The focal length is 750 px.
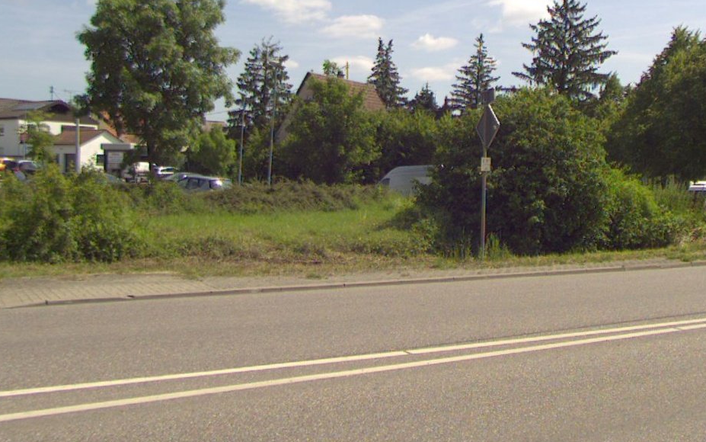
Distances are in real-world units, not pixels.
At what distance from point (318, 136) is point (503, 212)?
63.1 feet

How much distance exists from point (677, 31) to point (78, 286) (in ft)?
120

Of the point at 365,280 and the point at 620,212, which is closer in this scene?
the point at 365,280

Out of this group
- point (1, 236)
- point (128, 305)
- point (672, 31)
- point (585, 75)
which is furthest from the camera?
point (585, 75)

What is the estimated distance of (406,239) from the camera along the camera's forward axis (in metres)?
19.2

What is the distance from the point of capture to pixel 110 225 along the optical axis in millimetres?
14917

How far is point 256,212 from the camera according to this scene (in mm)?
23452

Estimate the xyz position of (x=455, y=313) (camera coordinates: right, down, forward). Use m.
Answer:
(1.15, 1.00, 8.51)

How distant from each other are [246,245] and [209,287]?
22.2 feet

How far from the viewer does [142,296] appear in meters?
9.19

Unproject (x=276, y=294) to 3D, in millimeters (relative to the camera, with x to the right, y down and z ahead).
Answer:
(-954, 883, 9481)

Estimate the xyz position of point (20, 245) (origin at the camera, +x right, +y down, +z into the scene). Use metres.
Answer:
(-6.14, 0.41, 13.93)

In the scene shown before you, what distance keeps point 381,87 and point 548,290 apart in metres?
61.5

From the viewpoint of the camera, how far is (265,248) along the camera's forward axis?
55.1 feet

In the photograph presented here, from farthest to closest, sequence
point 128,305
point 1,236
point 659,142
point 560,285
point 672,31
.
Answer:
point 672,31, point 659,142, point 1,236, point 560,285, point 128,305

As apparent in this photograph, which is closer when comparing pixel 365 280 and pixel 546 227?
pixel 365 280

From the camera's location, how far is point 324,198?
101 ft

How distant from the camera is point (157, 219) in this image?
774 inches

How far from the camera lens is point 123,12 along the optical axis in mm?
24559

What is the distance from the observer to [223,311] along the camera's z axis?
842cm

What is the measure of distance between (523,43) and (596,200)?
50.4 m

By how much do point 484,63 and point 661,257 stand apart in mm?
59217
